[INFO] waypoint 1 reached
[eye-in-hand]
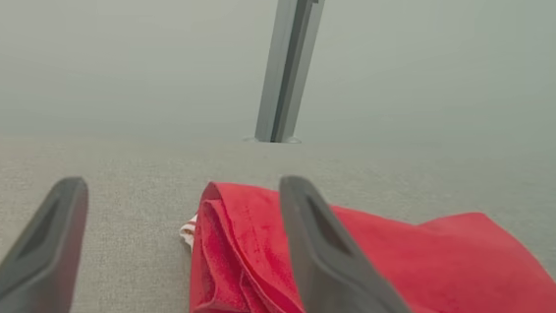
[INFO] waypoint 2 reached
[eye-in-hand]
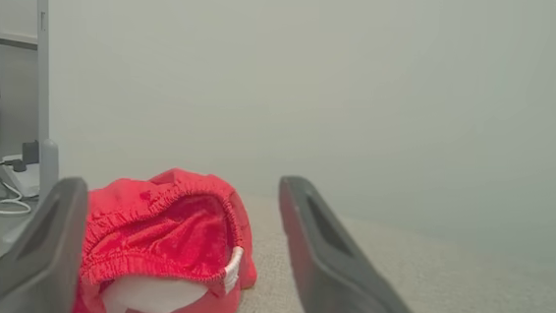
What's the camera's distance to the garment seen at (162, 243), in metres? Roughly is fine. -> roughly 0.29 metres
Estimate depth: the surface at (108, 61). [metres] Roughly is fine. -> roughly 0.86 metres
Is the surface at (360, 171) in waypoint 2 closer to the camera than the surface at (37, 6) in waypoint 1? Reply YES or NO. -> NO
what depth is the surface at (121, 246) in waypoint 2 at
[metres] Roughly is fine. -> roughly 0.28 metres
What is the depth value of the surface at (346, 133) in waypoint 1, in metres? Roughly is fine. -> roughly 0.86 metres
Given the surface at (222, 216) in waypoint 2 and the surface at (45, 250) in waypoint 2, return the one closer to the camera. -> the surface at (45, 250) in waypoint 2
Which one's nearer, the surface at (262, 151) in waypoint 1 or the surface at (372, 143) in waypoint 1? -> the surface at (262, 151) in waypoint 1
